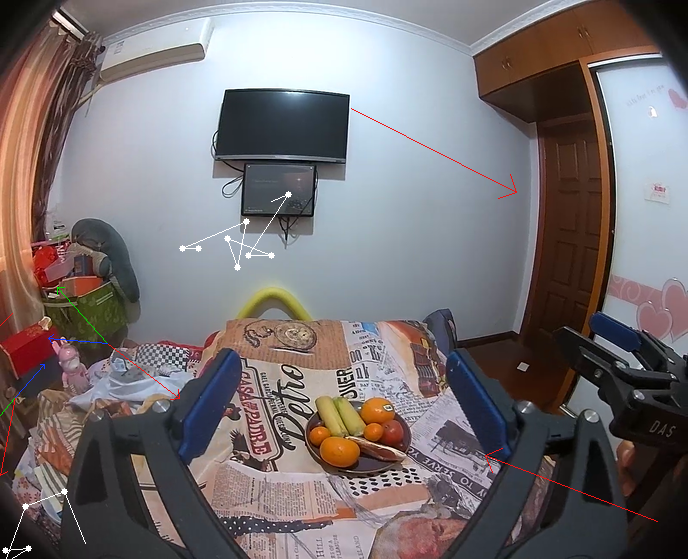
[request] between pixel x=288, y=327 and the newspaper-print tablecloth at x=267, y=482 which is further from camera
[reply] pixel x=288, y=327
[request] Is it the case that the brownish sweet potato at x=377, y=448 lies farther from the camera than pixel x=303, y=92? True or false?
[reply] false
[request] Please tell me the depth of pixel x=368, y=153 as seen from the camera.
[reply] about 1.45 metres
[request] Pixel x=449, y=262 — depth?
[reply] about 1.75 metres
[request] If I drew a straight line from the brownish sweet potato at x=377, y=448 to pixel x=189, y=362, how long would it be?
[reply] about 0.76 metres
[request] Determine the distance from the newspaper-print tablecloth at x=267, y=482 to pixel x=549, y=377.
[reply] about 2.05 metres
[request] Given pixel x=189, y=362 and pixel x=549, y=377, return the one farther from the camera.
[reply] pixel x=549, y=377
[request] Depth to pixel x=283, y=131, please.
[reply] about 1.25 metres
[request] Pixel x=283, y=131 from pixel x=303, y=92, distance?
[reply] about 0.28 metres
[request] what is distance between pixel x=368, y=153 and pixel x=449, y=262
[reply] about 0.92 metres
